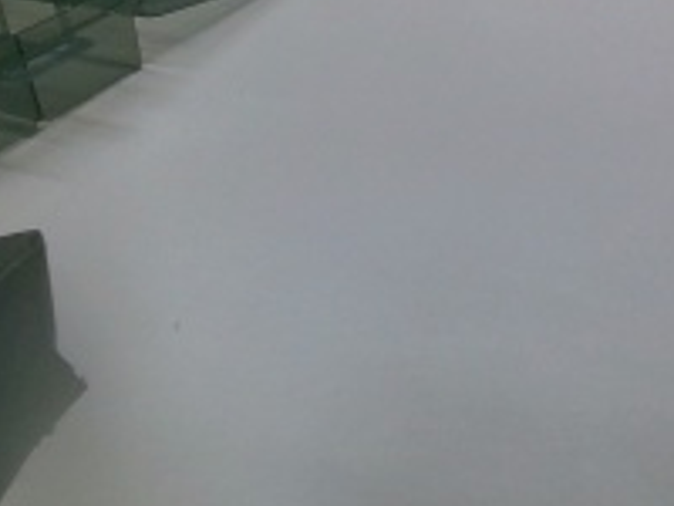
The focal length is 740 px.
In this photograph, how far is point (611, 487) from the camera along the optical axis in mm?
159

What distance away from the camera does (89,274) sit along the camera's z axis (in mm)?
227

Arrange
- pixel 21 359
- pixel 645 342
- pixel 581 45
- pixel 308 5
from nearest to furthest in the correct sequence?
pixel 21 359
pixel 645 342
pixel 581 45
pixel 308 5

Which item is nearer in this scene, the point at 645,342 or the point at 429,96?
the point at 645,342

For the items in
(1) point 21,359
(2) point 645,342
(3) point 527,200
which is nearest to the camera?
(1) point 21,359

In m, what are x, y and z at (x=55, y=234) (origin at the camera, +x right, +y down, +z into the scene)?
(-0.094, -0.006, 0.245)

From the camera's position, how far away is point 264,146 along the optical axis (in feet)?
0.911

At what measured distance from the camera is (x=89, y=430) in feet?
0.596

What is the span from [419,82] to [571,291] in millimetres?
136

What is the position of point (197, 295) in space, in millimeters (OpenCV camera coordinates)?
(-41, 12, 216)

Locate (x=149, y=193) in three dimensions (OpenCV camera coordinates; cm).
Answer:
(-6.6, -2.1, 26.0)

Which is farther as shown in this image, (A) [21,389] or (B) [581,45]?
(B) [581,45]

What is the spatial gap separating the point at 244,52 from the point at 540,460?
247 mm

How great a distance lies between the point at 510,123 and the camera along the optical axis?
0.277 m

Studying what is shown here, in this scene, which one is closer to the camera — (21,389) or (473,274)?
(21,389)

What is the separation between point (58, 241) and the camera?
0.792ft

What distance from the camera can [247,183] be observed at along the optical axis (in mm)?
260

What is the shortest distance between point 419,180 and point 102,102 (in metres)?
0.151

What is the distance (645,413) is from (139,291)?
141mm

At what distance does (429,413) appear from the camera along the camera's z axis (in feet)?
0.583

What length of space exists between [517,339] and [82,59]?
0.715 ft

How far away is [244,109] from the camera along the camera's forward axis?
303 millimetres

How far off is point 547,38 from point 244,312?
0.685 feet
